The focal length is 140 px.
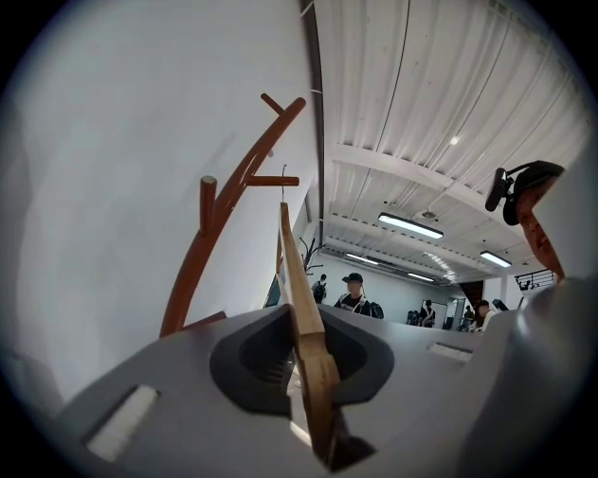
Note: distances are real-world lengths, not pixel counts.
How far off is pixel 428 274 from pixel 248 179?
5819mm

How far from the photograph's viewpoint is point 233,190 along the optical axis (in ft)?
0.65

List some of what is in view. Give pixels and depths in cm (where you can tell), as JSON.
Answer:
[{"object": "rack", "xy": [191, 264], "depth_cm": 16.5}, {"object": "hanger", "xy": [297, 279]}]

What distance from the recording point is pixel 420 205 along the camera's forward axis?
1801mm

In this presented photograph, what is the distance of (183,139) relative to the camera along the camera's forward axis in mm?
274

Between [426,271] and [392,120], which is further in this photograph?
[426,271]

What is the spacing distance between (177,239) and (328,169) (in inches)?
74.49

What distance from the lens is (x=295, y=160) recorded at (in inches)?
41.37

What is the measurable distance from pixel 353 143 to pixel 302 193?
32.99 inches

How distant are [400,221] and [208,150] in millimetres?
2394

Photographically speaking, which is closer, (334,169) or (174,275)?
(174,275)

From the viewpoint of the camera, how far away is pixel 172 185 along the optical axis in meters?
0.30

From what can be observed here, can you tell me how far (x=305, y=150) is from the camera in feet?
3.97

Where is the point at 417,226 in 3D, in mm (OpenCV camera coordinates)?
(1798, -182, 1810)

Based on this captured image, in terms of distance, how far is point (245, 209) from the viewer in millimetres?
668

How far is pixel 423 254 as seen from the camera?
124.13 inches

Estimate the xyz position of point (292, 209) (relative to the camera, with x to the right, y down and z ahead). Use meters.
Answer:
(-0.063, -0.279, 1.332)

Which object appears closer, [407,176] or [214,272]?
[214,272]
